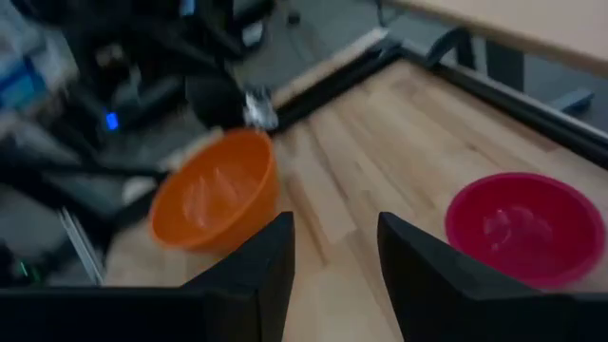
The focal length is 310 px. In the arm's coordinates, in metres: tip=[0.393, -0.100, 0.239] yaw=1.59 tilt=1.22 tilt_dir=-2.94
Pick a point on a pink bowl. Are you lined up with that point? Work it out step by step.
Pink bowl: at (527, 226)
Where the gripper would land, going straight down: below the picture
Error right in the picture ≈ 0.121 m
Error up in the picture ≈ 0.118 m
Picture right, in the arm's axes = (cos(yaw), sin(yaw)) = (cos(1.59), sin(1.59)) = (-0.019, 1.000)
Picture up, in the arm's axes = (-sin(yaw), cos(yaw)) = (-1.000, -0.019)
Move = error right · picture right + error up · picture up = 0.121 · (-0.019, 1.000) + 0.118 · (-1.000, -0.019) = (-0.120, 0.119) m
Goal = tip + move = (0.393, -0.100) + (-0.120, 0.119) = (0.273, 0.019) m
Length of the move = √((-0.120)² + 0.119²) = 0.169 m
Lined up (within 0.02 m)? 0.169 ≥ 0.02, so no
